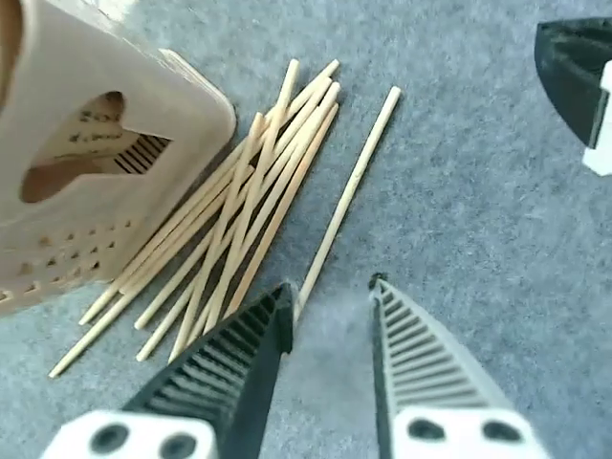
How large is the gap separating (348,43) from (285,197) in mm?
92

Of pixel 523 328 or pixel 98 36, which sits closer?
pixel 98 36

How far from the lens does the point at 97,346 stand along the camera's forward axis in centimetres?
28.0

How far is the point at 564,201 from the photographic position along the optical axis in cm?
23.1

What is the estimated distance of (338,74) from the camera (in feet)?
0.798

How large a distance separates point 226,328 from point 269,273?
0.478 feet

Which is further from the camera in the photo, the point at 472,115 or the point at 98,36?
the point at 472,115

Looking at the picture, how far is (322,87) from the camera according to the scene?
240mm

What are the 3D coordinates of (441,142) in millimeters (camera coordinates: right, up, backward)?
(75, 49, -238)

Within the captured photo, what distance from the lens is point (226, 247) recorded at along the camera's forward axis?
259 mm

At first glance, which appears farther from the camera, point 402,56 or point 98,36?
point 402,56

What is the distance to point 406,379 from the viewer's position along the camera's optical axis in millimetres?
90

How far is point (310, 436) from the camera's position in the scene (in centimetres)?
26.3

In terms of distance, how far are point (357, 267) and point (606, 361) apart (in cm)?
14.4

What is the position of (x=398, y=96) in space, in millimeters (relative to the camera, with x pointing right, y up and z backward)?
(51, 74, -237)

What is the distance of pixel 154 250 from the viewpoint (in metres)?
0.264

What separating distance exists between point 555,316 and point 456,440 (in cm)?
20.0

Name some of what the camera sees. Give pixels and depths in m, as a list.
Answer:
- lone chopstick (351,191): 0.242 m
